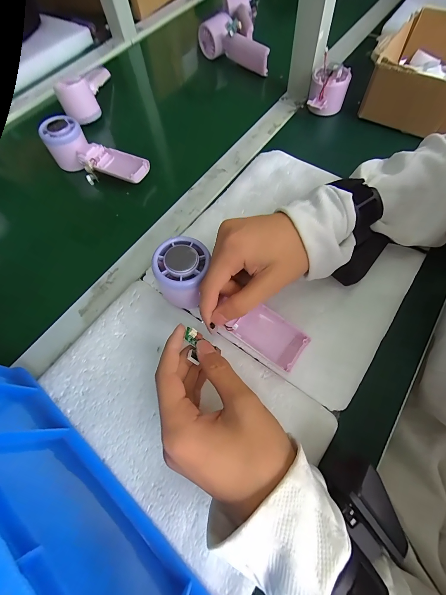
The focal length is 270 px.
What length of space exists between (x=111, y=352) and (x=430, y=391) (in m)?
0.303

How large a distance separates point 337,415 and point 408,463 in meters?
0.099

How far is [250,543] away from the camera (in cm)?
14.9

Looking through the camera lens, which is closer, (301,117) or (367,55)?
(301,117)

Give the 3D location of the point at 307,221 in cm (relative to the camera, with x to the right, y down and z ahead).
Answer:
(7.2, -6.4, 23.0)

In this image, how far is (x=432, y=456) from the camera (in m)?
0.247

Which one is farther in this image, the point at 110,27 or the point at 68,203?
the point at 110,27

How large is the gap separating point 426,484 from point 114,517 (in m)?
0.276

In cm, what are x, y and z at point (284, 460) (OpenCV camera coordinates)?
(3.8, 9.9, 16.5)

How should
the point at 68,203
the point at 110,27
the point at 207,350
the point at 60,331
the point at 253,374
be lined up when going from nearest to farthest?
the point at 207,350, the point at 253,374, the point at 60,331, the point at 68,203, the point at 110,27

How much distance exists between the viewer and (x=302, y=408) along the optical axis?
24.3cm

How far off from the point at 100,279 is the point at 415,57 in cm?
63.2

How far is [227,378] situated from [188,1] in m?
0.885

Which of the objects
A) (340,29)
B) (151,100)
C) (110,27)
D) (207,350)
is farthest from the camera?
(340,29)

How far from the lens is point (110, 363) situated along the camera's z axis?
0.882ft

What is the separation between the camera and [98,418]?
0.811 ft

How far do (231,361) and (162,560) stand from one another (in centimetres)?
15.5

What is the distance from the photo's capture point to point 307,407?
0.244 m

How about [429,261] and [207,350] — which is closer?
[207,350]

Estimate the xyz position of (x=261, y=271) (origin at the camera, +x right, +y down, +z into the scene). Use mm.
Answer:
(33, -22, 233)

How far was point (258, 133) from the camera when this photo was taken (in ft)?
1.403

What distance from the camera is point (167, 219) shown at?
36.2 cm

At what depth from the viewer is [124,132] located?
2.352 feet
